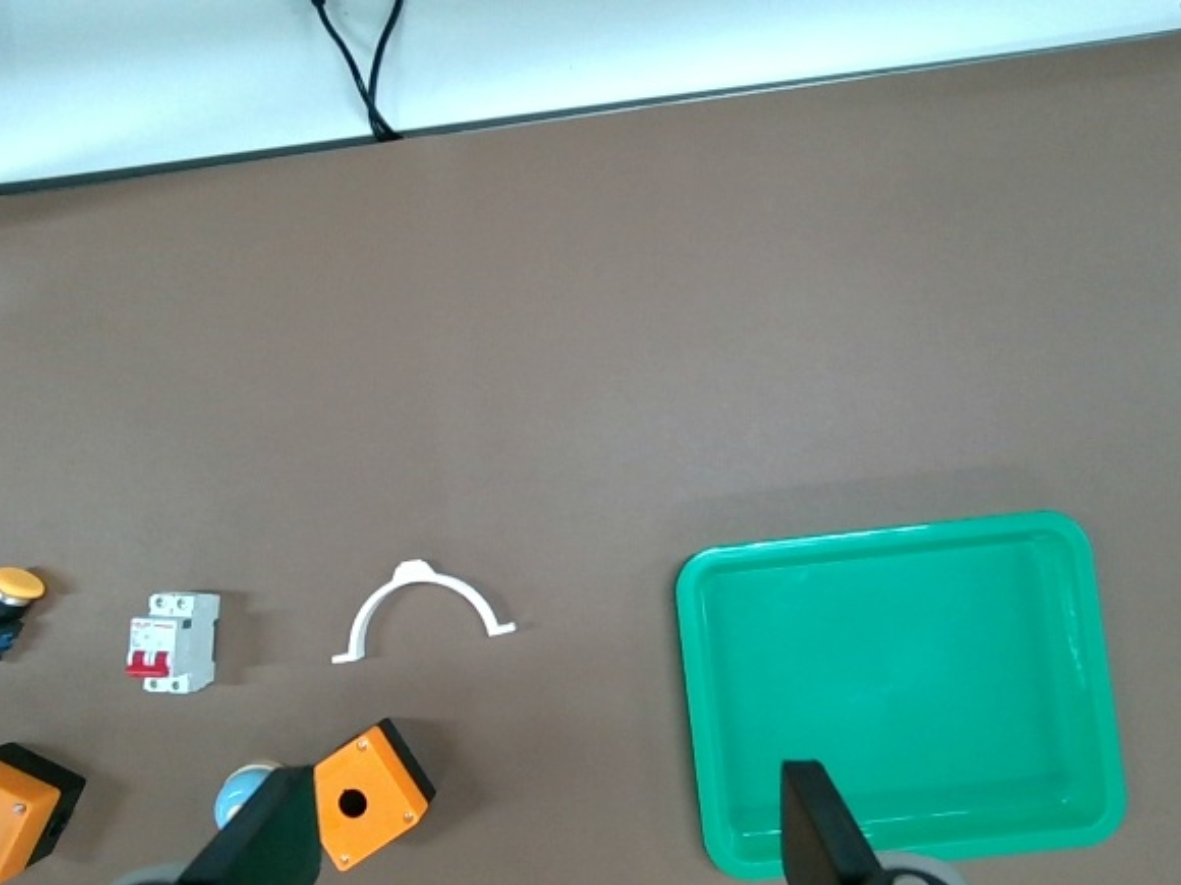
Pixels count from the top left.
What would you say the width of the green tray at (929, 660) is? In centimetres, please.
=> 33.0 cm.
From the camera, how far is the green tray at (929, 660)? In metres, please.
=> 0.648 m.
